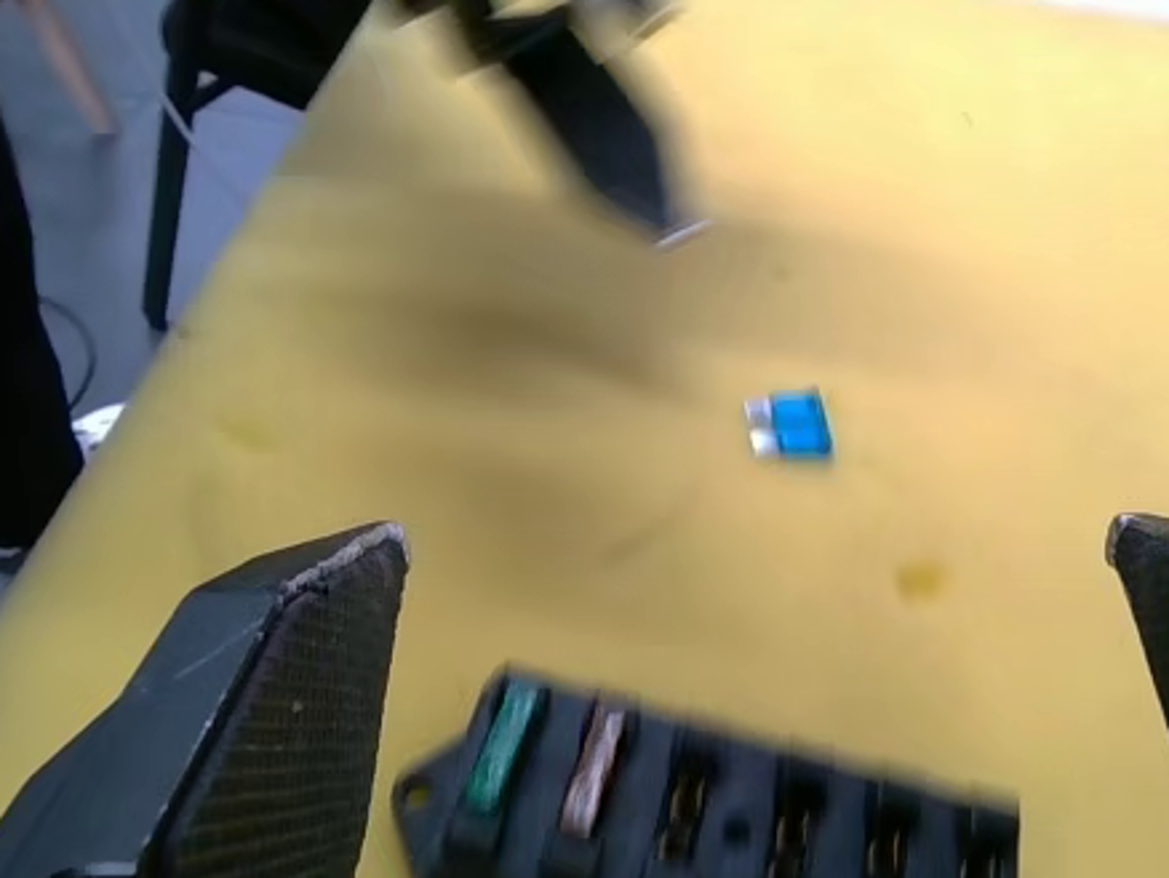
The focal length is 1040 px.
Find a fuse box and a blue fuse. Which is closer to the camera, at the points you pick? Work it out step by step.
Fuse box: at (724, 860), depth ≈ 15.4 cm
Blue fuse: at (796, 422), depth ≈ 25.3 cm
Depths: 15.4 < 25.3
Closer: fuse box
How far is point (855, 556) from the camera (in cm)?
23.1
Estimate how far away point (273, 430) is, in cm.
23.5
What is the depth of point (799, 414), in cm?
25.5
